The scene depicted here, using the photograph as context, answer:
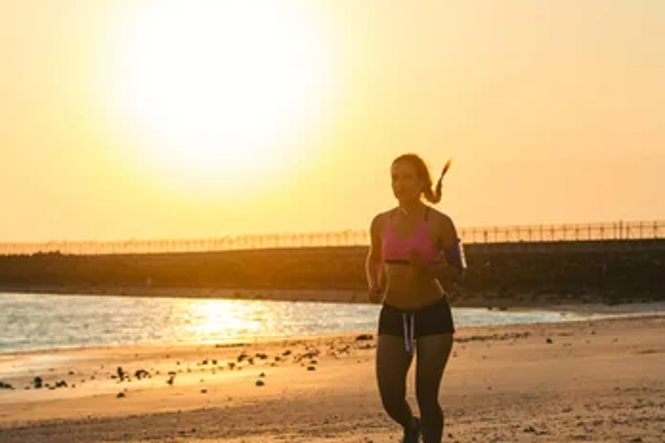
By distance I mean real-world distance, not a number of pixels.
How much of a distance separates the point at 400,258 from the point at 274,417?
6.42 m

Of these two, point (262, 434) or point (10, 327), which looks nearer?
point (262, 434)

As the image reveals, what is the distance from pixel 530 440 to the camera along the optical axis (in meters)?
13.1

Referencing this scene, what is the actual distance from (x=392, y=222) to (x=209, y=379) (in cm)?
1529

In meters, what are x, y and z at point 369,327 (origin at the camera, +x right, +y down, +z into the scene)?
(1.37, 3.90, 56.50)

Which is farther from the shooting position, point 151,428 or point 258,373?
point 258,373

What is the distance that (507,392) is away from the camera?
19048 mm

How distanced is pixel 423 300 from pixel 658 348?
17338mm

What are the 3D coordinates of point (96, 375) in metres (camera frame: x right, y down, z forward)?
(-4.52, 2.95, 29.41)

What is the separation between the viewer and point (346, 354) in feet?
107

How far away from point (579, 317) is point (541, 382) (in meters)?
34.1

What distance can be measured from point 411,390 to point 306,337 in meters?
26.7

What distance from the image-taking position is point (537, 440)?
13010 mm

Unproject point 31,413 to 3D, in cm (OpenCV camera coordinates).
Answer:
(-394, 251, 2008)

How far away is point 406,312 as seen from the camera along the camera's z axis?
435 inches

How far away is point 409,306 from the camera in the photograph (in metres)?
11.1

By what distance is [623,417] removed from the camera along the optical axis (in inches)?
576

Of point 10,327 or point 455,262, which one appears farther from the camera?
point 10,327

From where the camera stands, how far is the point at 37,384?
87.3 ft

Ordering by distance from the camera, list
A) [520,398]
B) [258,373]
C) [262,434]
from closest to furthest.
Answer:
[262,434] < [520,398] < [258,373]

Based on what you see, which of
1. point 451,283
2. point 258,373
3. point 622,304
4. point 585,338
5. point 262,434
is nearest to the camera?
point 451,283

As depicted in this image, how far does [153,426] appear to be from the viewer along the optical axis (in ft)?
54.5

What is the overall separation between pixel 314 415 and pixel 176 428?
1.67 metres
